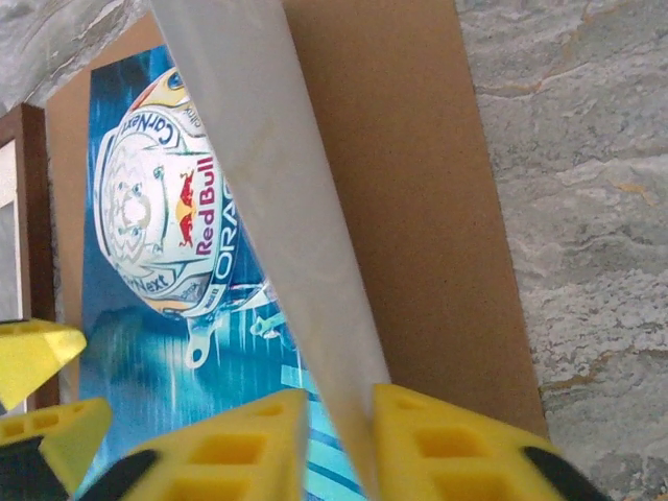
If I'm looking through this camera, how far away is the spot at pixel x=423, y=431, in inches?
=> 2.8 inches
If I'm looking through this camera, how far away is the spot at pixel x=478, y=97, in inches?
=> 5.5 inches
If I'm looking through this camera, how far away is the spot at pixel x=564, y=168, in inches?
=> 5.0 inches
If I'm looking through this camera, how far away is the spot at pixel x=506, y=182, in inches?
=> 5.3 inches
If I'm looking through this camera, how far away is the spot at pixel x=168, y=260, in inches?
=> 8.9 inches
If I'm looking through this camera, how far away is the spot at pixel x=313, y=82, in inches?
=> 7.0 inches
How far is the spot at pixel x=579, y=420 from where the picture was taken, in inches?
=> 4.9 inches
